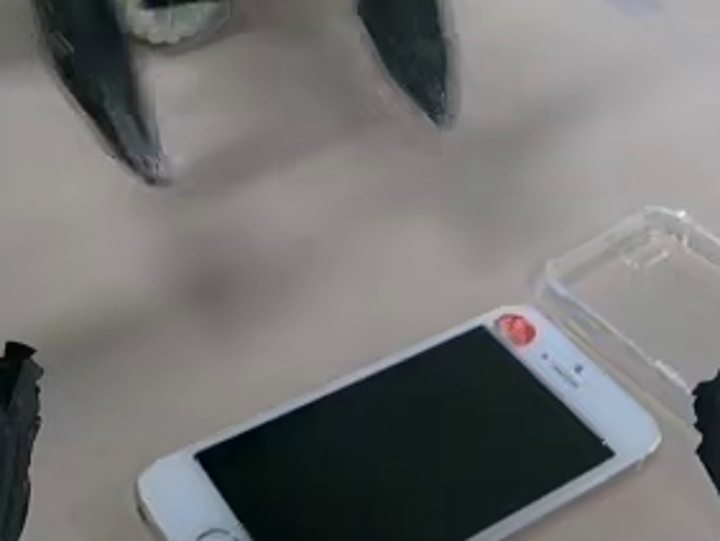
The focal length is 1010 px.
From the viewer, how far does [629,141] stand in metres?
0.329

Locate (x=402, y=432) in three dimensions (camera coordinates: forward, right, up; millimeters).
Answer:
(233, 9, -38)

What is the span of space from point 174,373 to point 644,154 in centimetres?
16.7

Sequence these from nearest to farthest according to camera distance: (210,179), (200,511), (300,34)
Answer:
(200,511), (210,179), (300,34)

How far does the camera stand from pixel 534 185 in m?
0.306

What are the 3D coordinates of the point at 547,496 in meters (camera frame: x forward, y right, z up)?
(0.225, 0.041, -0.050)

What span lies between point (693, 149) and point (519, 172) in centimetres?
6.0

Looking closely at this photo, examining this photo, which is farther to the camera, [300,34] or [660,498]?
[300,34]

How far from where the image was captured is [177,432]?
0.230 metres

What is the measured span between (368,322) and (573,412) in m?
0.055

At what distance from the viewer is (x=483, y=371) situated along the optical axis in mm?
250

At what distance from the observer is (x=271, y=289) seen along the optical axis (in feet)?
0.876

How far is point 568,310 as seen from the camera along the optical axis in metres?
0.270

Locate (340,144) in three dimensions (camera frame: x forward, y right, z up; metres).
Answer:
(0.314, -0.006, 0.038)

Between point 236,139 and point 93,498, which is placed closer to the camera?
point 93,498

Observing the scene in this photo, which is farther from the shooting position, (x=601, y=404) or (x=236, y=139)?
(x=236, y=139)

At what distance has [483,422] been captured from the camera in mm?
238

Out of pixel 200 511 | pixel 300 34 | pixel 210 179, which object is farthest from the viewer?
pixel 300 34

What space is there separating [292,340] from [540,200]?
92 mm

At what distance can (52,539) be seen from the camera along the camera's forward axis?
20.6 centimetres

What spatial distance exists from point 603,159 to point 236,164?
0.370ft

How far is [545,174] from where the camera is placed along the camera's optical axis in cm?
31.1

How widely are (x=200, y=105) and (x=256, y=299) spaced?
0.282 ft
